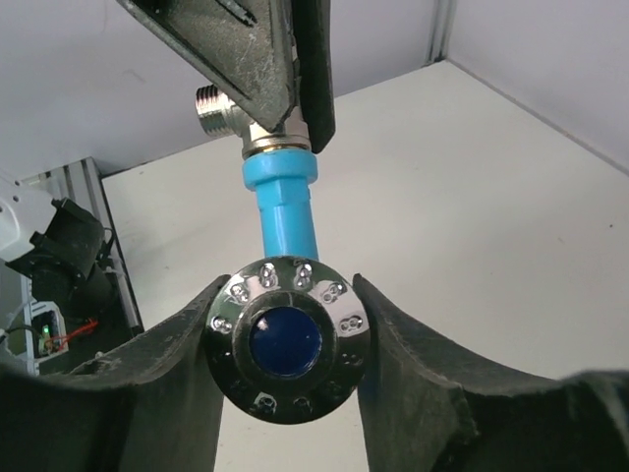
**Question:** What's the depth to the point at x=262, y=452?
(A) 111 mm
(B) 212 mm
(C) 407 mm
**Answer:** C

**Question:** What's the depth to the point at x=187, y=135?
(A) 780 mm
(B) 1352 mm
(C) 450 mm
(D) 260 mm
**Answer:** A

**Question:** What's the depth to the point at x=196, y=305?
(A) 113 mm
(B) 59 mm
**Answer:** A

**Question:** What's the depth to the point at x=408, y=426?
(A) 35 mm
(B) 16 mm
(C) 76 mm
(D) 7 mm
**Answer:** C

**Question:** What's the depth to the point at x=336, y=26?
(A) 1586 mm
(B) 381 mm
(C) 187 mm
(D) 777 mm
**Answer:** D

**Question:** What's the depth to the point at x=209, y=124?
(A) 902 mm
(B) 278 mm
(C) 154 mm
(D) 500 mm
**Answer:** C

